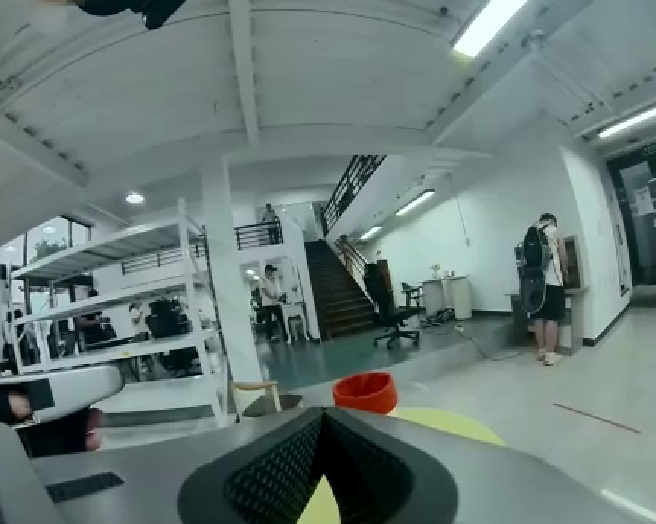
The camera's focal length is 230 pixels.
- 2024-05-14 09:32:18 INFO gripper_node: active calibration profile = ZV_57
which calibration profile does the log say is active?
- ZV_57
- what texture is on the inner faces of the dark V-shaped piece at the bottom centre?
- They have a fine grid of small raised or dimpled cells.
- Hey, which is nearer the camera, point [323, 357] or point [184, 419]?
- Point [184, 419]
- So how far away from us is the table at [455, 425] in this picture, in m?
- 0.51 metres
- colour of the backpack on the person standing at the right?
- black
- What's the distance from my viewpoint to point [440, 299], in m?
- 3.73 metres
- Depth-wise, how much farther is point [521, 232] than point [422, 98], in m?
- 0.59 metres
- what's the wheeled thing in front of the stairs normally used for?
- It's an office chair, used for sitting at a desk.
